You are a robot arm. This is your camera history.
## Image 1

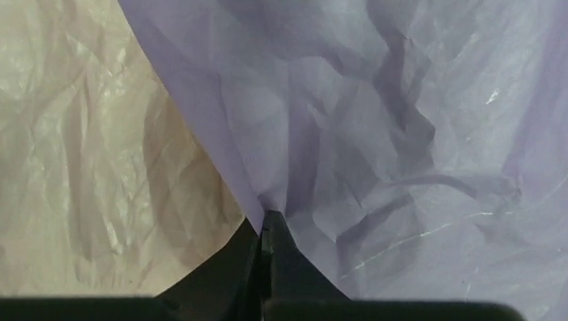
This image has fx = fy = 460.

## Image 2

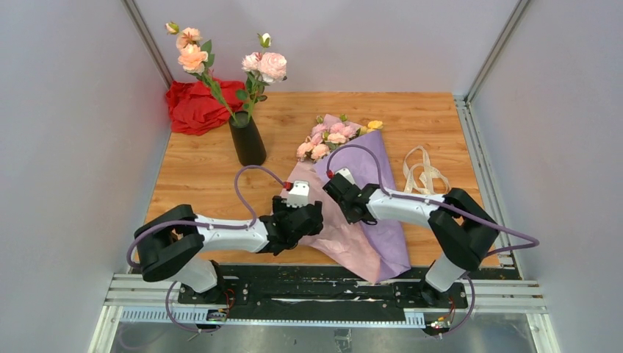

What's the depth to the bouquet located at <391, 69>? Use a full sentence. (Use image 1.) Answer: In camera coordinates, the bouquet located at <391, 69> has a depth of 0.140 metres.
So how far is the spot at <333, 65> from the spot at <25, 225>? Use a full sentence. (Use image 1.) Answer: Measured in 3D, the distance from the spot at <333, 65> to the spot at <25, 225> is 0.103 metres.
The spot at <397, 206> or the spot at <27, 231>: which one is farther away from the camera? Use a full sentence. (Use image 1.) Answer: Of the spot at <397, 206> and the spot at <27, 231>, the one sitting further away is the spot at <397, 206>.
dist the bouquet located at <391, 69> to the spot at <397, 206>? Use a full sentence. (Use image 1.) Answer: The bouquet located at <391, 69> and the spot at <397, 206> sit about 0.049 metres from each other.
